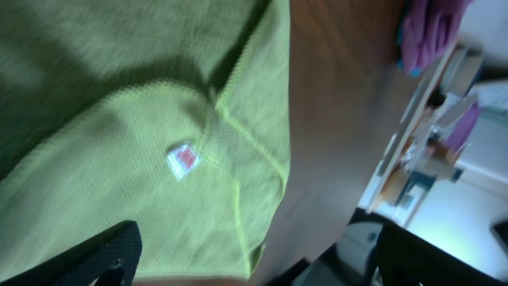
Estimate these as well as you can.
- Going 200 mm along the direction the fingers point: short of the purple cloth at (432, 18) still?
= yes
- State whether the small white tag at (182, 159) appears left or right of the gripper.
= left
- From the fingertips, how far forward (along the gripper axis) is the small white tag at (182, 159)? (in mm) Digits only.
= 66
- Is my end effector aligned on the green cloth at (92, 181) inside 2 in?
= no
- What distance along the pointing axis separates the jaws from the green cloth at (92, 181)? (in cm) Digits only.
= 3.3
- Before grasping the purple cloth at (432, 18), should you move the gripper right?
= yes
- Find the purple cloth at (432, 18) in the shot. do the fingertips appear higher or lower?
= lower
